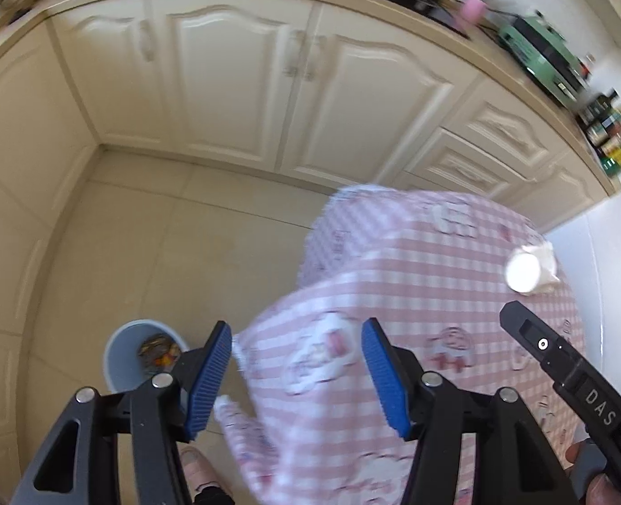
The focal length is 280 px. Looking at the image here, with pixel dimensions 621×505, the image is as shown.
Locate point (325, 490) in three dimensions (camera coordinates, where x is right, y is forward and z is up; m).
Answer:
(0.017, 0.173, -0.206)

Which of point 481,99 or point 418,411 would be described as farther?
point 481,99

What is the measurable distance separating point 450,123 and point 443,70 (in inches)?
6.91

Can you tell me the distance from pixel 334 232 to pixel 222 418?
397 millimetres

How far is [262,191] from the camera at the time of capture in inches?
42.00

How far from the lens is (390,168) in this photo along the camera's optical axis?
871 mm

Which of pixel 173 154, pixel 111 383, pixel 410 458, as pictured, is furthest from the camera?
pixel 173 154

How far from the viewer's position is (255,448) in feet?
0.975

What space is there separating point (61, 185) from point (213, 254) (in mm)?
695

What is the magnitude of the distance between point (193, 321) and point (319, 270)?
0.540m

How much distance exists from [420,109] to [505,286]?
0.534 meters

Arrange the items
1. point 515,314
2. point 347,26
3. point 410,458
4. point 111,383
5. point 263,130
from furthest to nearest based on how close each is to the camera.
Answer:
point 263,130
point 111,383
point 347,26
point 410,458
point 515,314

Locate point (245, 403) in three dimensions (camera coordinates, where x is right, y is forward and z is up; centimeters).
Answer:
(-20.5, 78.3, -48.8)

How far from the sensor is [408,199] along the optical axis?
0.350 m

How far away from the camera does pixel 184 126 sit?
2.649 ft

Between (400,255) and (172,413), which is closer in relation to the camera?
(172,413)

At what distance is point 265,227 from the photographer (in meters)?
1.020

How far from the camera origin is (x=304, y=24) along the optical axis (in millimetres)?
453

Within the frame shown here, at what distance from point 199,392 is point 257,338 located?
0.904 feet

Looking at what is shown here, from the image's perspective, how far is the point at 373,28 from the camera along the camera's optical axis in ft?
1.438

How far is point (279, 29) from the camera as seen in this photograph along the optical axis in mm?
470

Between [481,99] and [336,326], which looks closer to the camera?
[336,326]

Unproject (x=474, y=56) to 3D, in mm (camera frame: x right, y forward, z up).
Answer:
(376, 422, 439)
